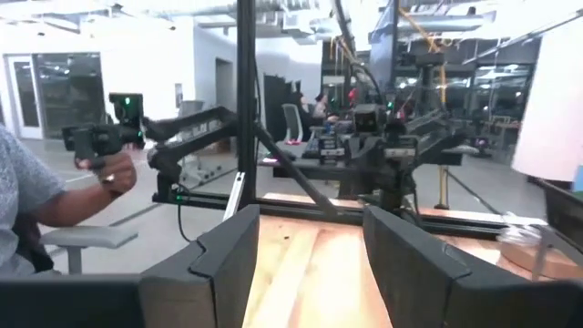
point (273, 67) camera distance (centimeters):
457
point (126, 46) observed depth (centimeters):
442
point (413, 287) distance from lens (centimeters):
7
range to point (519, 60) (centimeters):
421
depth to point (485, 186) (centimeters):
380
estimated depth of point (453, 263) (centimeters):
6
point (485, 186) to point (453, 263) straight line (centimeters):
451
